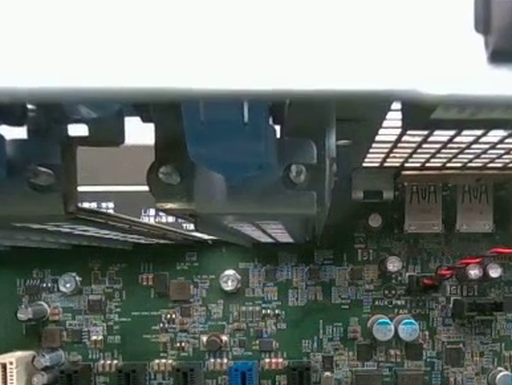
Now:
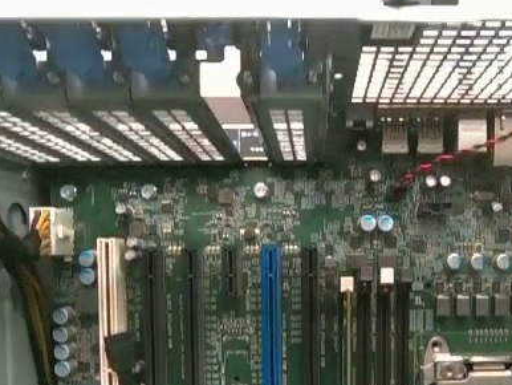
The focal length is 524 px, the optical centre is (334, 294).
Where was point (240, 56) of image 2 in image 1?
[154, 134]
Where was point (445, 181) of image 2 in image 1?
[495, 272]
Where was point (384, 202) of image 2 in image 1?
[405, 296]
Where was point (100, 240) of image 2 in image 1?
out of view
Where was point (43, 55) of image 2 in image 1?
out of view
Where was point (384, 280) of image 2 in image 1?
out of view
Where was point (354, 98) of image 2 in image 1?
[367, 163]
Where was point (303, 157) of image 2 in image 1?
[290, 239]
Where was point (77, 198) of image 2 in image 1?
out of view
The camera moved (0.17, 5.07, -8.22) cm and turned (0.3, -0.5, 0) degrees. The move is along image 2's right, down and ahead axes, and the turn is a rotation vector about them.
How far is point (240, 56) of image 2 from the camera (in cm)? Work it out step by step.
Same point in image 1: (154, 134)
Lens distortion: small
Without the rotation = (154, 134) rotated by (-0.3, 0.5, 0) degrees = (159, 137)
Disparity in x = 159 - 240 = -81 px
Pixels from centre = 159 - 334 = -175 px
Depth = (focal length * move right - pixels from centre * move ahead) / disparity = (524 * 0.17 - (-175) * (-8.22)) / (-81) = (89.08 - 1438.5) / (-81) = -1349.42 / (-81) = 16.7 cm
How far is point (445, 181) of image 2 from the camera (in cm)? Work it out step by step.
Same point in image 1: (495, 272)
Lens distortion: small
Without the rotation = (495, 272) rotated by (-0.3, 0.5, 0) degrees = (500, 275)
Disparity in y = 275 - 181 = 94 px
Pixels from centre = 275 - 294 = -19 px
Depth = (focal length * move down - pixels from centre * move ahead) / disparity = (524 * 5.07 - (-19) * (-8.22)) / 94 = (2656.68 - 156.18) / 94 = 2500.5 / 94 = 26.6 cm
